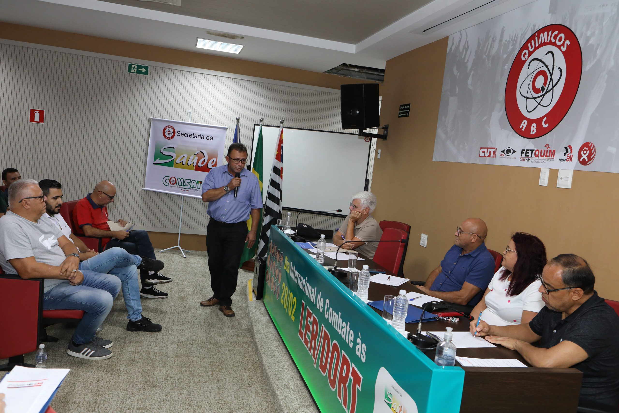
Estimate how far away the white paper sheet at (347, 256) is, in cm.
352.0
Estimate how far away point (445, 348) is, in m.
1.54
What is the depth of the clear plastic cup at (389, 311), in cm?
196.0
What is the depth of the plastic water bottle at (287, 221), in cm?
416.4
